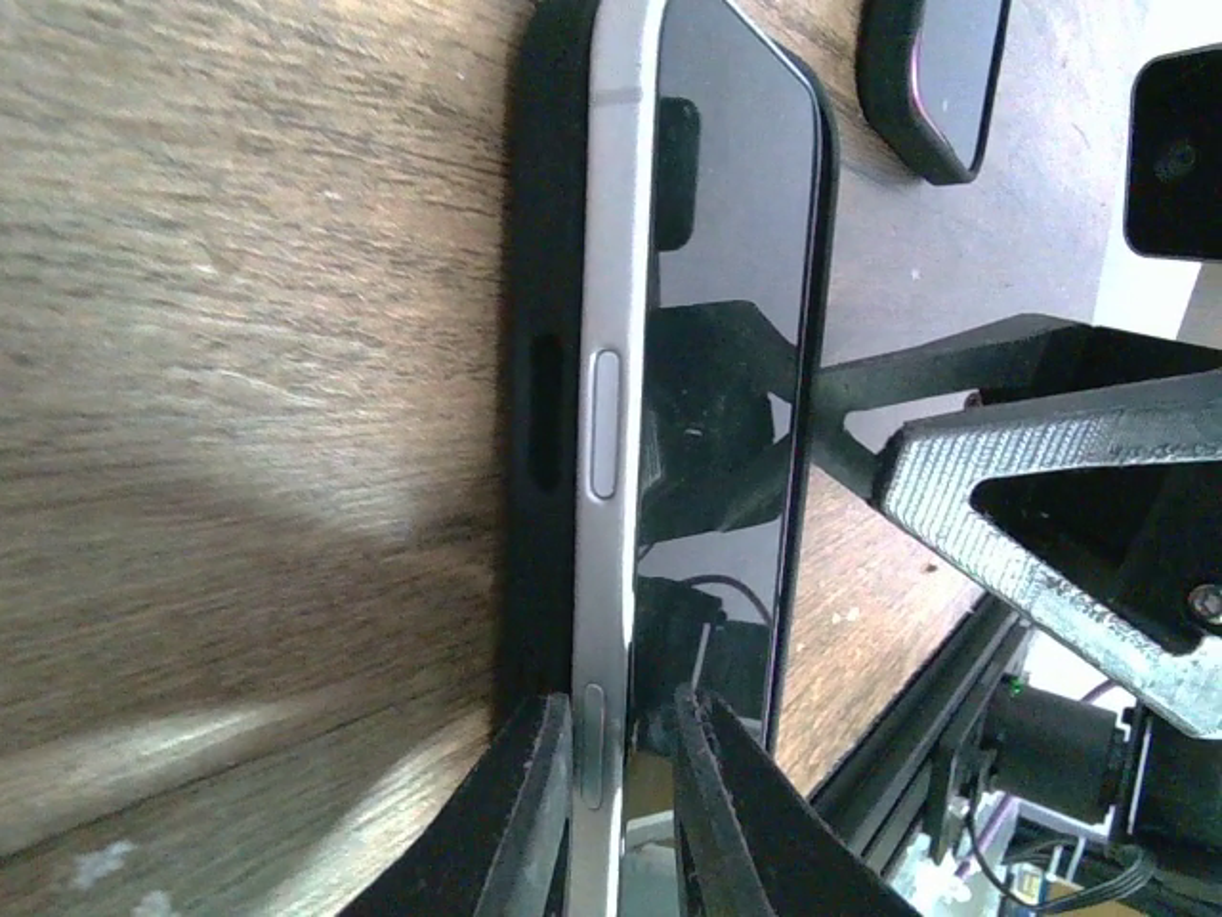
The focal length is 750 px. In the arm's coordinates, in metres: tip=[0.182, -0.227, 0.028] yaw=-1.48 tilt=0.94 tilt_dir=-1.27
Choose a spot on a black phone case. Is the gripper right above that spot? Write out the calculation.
Black phone case: pixel (875, 94)
Spot straight below the gripper: (623, 737)
Error right in the image ≈ 0.115 m
Error up in the image ≈ 0.095 m
Image right, in the arm's axes = (cos(yaw), sin(yaw)) = (cos(-1.48), sin(-1.48)) = (0.091, -0.996)
Image up, in the arm's axes = (-sin(yaw), cos(yaw)) = (0.996, 0.091)
Move = error right * image right + error up * image up = 0.115 * (0.091, -0.996) + 0.095 * (0.996, 0.091) = (0.105, -0.106) m
New position = tip + move = (0.182, -0.227) + (0.105, -0.106) = (0.287, -0.333) m
Distance to move = sqrt(0.105^2 + (-0.106)^2) = 0.149 m
Lined up (within 0.02 m)? 0.149 >= 0.02, so no
